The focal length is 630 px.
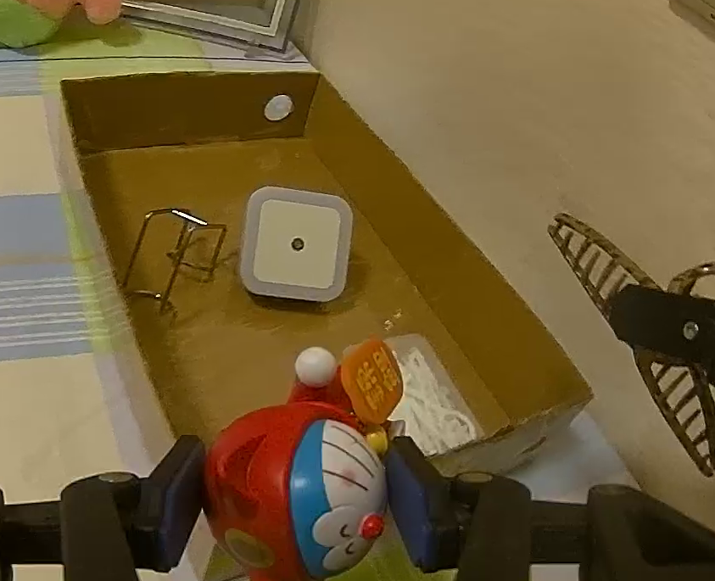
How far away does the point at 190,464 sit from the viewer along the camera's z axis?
0.12 metres

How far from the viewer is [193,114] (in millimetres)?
471

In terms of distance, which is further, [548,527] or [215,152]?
[215,152]

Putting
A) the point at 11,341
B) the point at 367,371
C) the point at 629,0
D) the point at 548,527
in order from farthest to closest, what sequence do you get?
the point at 629,0 → the point at 11,341 → the point at 367,371 → the point at 548,527

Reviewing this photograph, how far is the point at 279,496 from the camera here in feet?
0.40

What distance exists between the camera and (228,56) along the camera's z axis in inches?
24.73

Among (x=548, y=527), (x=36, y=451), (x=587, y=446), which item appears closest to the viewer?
(x=548, y=527)

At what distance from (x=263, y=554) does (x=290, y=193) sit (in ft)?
0.92

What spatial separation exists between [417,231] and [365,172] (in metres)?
0.07

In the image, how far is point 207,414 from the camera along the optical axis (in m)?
0.32

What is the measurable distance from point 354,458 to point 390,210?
1.100 ft

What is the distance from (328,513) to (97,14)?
584 mm

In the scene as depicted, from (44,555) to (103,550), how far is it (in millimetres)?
22

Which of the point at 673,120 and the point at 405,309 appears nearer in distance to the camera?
the point at 673,120

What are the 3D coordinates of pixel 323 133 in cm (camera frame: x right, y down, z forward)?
(-2.7, -13.0, 51.5)

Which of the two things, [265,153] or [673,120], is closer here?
[673,120]

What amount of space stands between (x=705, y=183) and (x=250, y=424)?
1.012ft

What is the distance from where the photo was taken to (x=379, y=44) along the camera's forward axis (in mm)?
574

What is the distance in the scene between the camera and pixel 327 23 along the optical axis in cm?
64.4

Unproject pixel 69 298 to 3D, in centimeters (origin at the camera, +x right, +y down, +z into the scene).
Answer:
(-17.1, 0.4, 34.9)

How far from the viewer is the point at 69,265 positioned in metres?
0.37

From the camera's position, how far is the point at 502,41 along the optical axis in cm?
44.3

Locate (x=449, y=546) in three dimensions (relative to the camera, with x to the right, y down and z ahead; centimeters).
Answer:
(1.7, 4.4, 10.3)
